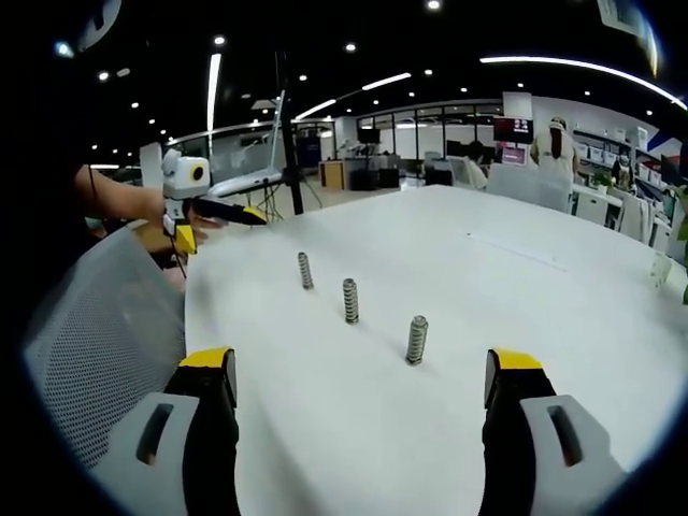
1. Which has the larger depth value, the spot at pixel x=346, y=316 or the spot at pixel x=479, y=263? Answer in a sentence.
Between the spot at pixel x=346, y=316 and the spot at pixel x=479, y=263, the one lying at greater depth is the spot at pixel x=479, y=263.
2. Which is more close to camera, the spot at pixel x=251, y=163 or the spot at pixel x=477, y=225? Answer in a sentence.
Comparing how far the spot at pixel x=251, y=163 and the spot at pixel x=477, y=225 are from the camera, the nearer is the spot at pixel x=477, y=225.
3. what depth is the spot at pixel x=233, y=245 at
Round it. Answer in a sentence.
The spot at pixel x=233, y=245 is at a depth of 57 centimetres.
4. Judging from the image, how far is the spot at pixel x=540, y=218 from the spot at pixel x=479, y=263? Round it. Answer in a sentence.
In the real scene, the spot at pixel x=540, y=218 and the spot at pixel x=479, y=263 are separated by 54 centimetres, point to point.
5. Tell me whether the spot at pixel x=344, y=272 is closer to the camera than the spot at pixel x=540, y=218.
yes
